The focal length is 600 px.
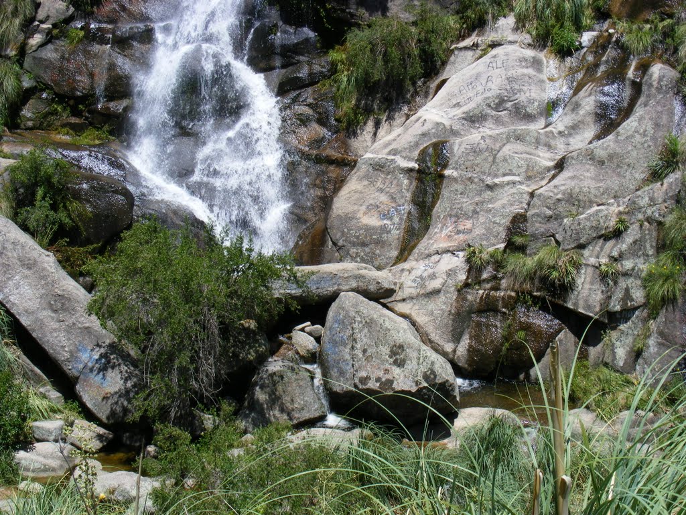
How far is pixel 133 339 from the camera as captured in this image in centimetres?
705

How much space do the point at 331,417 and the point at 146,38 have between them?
35.0ft

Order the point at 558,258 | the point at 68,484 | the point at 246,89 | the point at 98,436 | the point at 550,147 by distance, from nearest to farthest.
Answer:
the point at 68,484 < the point at 98,436 < the point at 558,258 < the point at 550,147 < the point at 246,89

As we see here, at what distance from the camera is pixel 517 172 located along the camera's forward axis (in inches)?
389

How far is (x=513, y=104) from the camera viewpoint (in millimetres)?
10922

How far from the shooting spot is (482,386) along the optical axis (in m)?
8.60

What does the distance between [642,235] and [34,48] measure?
13050mm

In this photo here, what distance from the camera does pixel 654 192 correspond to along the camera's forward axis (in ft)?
28.1

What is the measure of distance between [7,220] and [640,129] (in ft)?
31.2

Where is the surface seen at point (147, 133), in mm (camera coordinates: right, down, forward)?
(-4249, -2704, 13141)

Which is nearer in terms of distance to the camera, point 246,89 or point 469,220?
point 469,220

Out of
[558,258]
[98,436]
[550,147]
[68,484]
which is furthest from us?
[550,147]

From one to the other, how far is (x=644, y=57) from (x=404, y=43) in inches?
190

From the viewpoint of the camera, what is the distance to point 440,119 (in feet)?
37.0

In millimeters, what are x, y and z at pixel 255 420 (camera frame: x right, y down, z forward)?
(-1061, 1979, 7328)

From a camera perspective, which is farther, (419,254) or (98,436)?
(419,254)

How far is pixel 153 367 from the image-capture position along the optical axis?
7.14m

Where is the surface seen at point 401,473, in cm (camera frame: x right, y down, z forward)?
(24, 87, 244)

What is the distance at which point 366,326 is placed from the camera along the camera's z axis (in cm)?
771

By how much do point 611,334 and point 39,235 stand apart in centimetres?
850

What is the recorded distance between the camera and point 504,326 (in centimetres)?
868

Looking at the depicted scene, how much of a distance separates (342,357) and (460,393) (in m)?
1.95
